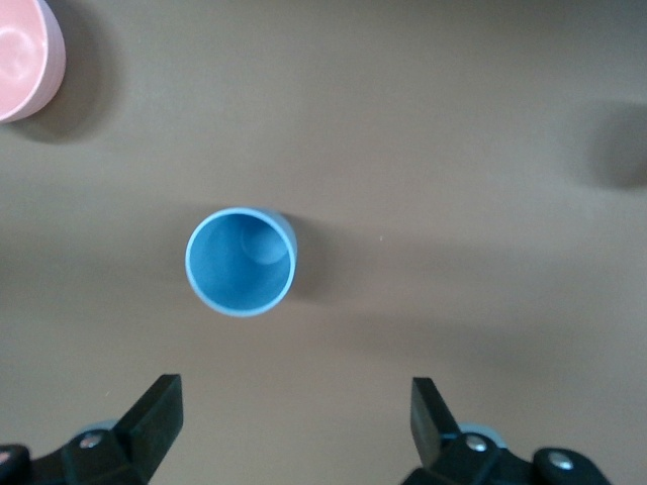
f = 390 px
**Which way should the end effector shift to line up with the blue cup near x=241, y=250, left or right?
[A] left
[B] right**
[A] left

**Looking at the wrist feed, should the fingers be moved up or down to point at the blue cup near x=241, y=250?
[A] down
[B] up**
[B] up

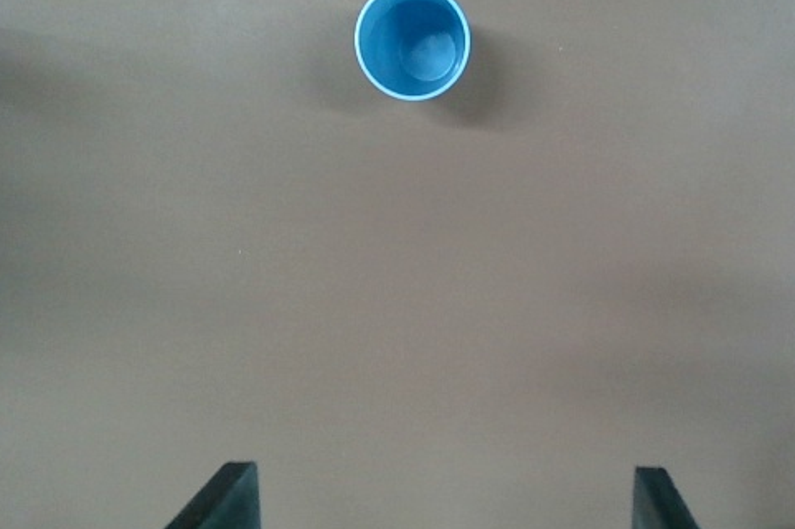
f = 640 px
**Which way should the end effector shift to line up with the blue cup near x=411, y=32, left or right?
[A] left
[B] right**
[A] left

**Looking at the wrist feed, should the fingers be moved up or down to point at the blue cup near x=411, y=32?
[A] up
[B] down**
[A] up

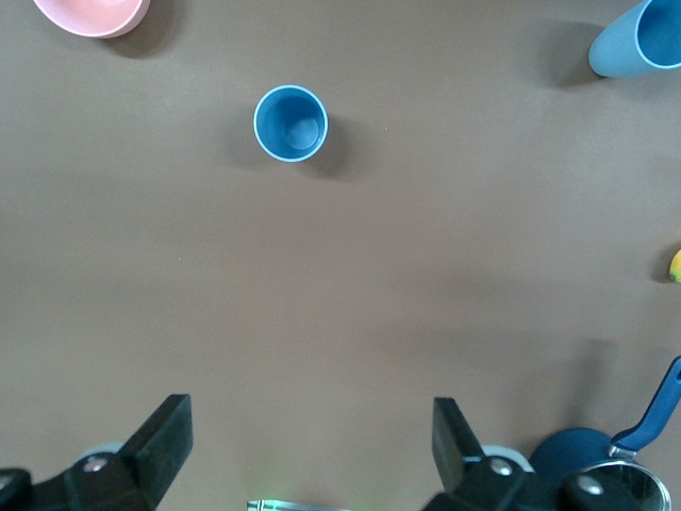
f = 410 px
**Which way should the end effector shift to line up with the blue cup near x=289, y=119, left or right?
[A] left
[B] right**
[A] left

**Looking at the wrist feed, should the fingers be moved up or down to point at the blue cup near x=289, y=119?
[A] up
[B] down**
[A] up

